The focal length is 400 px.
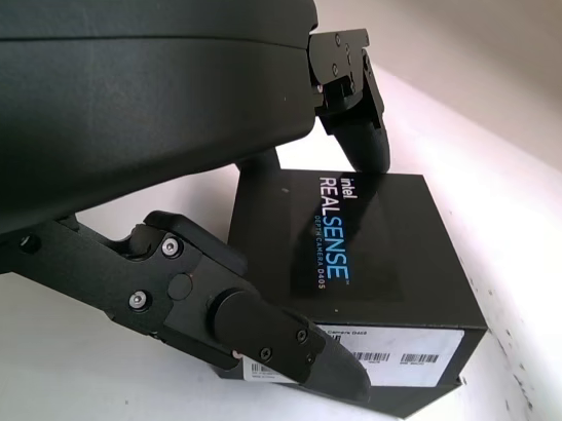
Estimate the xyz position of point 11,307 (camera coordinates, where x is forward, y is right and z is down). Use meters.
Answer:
(0.142, -0.097, 0.035)

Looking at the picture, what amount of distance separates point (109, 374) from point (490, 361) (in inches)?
9.57

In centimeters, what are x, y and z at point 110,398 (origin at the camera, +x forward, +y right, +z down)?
(13.9, -6.0, 6.7)

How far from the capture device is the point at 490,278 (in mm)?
346

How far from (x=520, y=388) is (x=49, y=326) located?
0.28 metres

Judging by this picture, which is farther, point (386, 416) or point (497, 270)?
point (497, 270)

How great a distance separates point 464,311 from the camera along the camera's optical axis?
13.8 cm

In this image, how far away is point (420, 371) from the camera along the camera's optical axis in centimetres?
14.8

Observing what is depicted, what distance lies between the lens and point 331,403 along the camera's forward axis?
184 mm

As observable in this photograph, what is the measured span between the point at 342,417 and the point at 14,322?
5.52 inches

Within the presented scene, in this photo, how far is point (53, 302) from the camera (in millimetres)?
152

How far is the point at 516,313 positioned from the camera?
329 millimetres

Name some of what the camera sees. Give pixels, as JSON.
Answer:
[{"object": "box", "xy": [373, 243]}]

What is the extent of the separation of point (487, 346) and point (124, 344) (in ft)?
0.80

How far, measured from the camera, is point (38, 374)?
0.13m

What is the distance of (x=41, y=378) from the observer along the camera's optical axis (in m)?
0.13
